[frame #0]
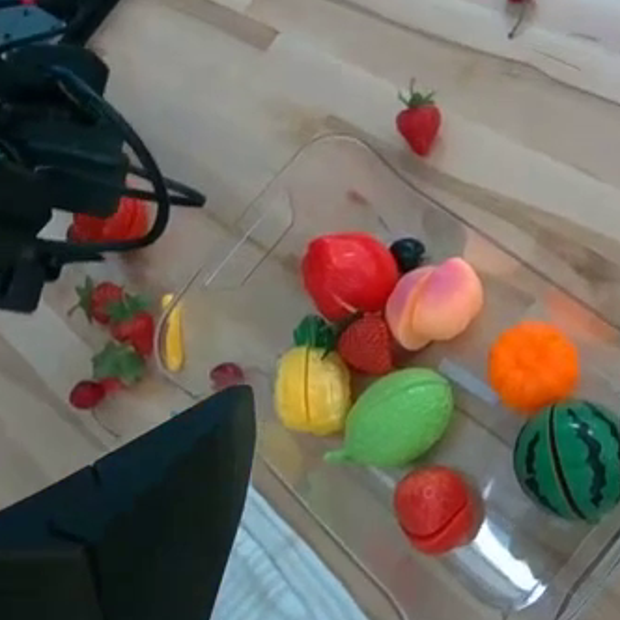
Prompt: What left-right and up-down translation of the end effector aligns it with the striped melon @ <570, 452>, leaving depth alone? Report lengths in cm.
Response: right by 7.3 and down by 11.4

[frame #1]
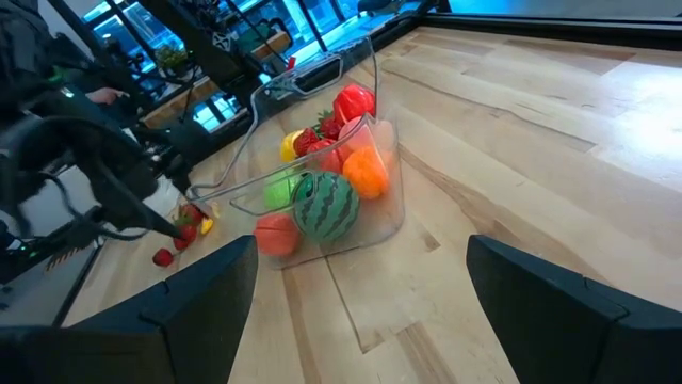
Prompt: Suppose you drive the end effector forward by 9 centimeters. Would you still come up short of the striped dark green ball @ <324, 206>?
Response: Yes

